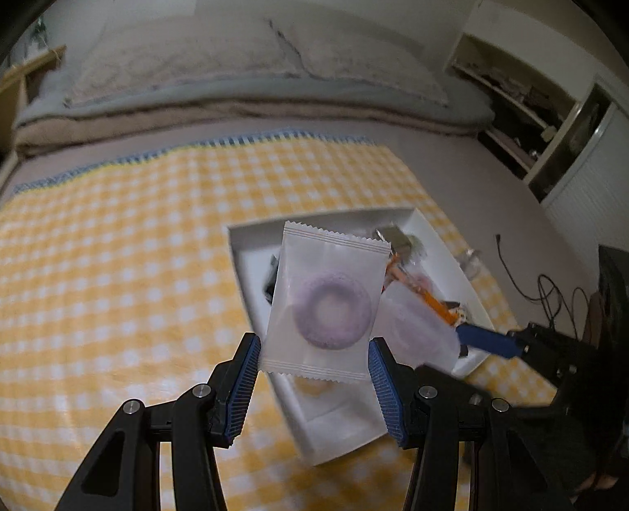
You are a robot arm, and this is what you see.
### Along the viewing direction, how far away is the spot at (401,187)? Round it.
The depth is 20 in.

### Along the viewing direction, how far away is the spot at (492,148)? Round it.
The depth is 42 in.

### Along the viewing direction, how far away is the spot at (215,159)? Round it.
The depth is 17 in.

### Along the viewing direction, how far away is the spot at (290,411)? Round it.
The depth is 9 in.

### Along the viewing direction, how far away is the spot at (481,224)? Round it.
The depth is 21 in.

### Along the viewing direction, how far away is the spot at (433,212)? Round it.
The depth is 19 in.

